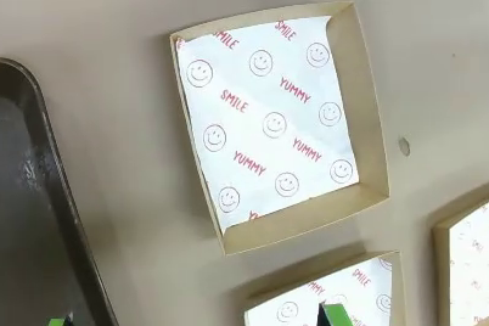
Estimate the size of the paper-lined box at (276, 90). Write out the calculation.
Physical span ≈ 15.4 cm
Edges: (259, 13), (309, 230)
Span in pixels = √((309 − 259)² + (230 − 13)²) = 223 px
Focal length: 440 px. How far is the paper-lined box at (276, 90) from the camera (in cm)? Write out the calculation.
Distance from the camera = focal length × physical span / span in pixels = 440 × 15.4 / 223 = 30.4 cm
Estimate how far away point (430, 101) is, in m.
0.346
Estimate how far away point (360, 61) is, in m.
0.291
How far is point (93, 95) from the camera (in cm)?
27.8
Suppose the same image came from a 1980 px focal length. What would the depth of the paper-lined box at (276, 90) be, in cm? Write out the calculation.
Distance from the camera = focal length × physical span / span in pixels = 1980 × 15.4 / 223 = 136.7 cm
